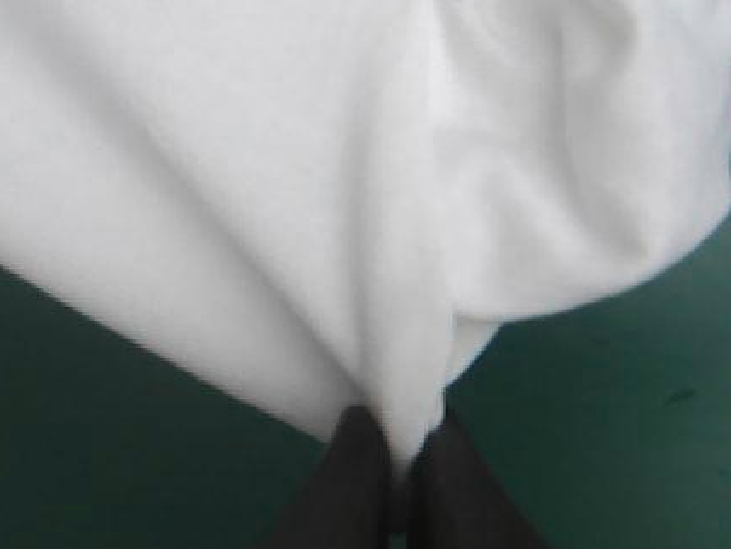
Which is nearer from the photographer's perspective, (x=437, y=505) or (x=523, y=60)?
(x=437, y=505)

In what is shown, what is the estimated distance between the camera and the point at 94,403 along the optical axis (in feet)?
0.589

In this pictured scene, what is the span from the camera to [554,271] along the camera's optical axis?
14.5 centimetres

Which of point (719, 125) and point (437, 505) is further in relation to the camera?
point (719, 125)

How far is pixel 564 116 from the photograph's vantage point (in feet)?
0.476

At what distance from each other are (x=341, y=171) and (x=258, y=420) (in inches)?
2.21

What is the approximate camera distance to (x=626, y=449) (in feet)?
0.538

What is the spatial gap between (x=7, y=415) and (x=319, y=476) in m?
0.111

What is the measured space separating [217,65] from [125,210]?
1.25 inches

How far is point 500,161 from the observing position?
0.488ft

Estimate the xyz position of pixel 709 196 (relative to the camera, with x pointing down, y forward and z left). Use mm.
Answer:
(-14, 147, -61)

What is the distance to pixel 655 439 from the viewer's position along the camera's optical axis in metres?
0.163

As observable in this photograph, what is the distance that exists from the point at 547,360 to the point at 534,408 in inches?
0.40

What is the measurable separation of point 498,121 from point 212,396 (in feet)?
0.262

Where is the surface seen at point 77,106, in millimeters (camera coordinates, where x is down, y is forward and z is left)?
(-31, 158, 53)

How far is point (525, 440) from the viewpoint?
0.548 feet

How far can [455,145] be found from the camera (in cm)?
15.0

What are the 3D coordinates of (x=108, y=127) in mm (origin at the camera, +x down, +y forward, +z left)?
(-27, 157, 48)

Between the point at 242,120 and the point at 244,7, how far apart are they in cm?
2.2

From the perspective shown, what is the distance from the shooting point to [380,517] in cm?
9.5
